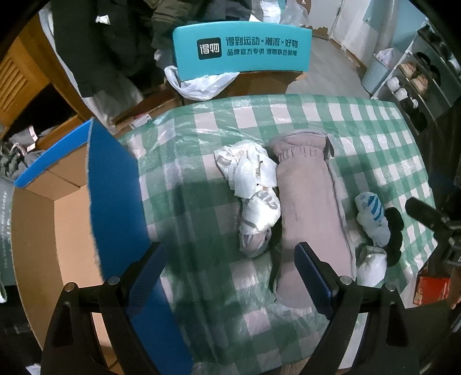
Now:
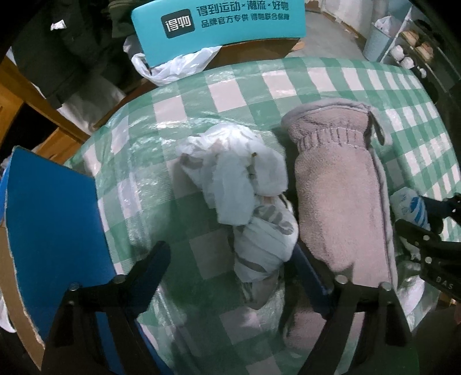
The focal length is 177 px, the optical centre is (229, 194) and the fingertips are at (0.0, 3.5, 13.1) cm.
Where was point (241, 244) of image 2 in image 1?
[245, 211]
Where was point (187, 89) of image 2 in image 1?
[218, 108]
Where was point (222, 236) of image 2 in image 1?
[235, 207]
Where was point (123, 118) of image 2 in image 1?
[169, 120]
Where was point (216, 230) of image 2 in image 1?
[232, 203]
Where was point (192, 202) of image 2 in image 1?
[218, 183]
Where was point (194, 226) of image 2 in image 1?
[218, 198]
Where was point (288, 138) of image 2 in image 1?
[273, 153]
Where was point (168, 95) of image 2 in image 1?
[205, 110]
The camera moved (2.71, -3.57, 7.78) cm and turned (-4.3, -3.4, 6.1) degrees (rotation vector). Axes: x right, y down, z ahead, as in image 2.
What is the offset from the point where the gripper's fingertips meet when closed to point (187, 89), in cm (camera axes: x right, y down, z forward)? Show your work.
Same point in image 1: (218, 108)
Lens distortion: too large to triangulate
Depth ≈ 15.5 cm
Right of the camera ≈ -4.4 cm
Down from the camera ≈ -10.7 cm
Offset = (right, down, depth) - fingertips = (-4.4, -10.7, 15.5) - (0.0, 3.5, 13.1) = (-4.4, -14.2, 2.4) cm
If I closed now, would that point be between the fingertips? no
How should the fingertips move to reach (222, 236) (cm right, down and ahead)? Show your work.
Same point in image 1: (235, 207)
Lens distortion: small
Without the rotation = (235, 207) rotated by (4.3, 3.4, -6.1) degrees = (246, 192)
Shift in y = 192 - 236 = -44 px
Pixels from centre = 192 - 194 = -2 px
Depth = (focal length · move down - pixels from centre · move ahead) / shift = (177 · (-3.57) - (-2) · 7.78) / (-44) = (-631.89 - (-15.56)) / (-44) = -616.33 / (-44) = 14.0 cm
Right of the camera = (x - centre x) · depth / focal length = (222 - 229) · 14.0 / 177 = -0.6 cm
Down from the camera = (y - centre y) · depth / focal length = (236 - 194) · 14.0 / 177 = 3.3 cm
Offset = (right, down, depth) - fingertips = (-0.6, 3.3, 14.0) - (0.0, 3.5, 13.1) = (-0.6, -0.2, 0.9) cm
If I closed now, would that point be between the fingertips? maybe
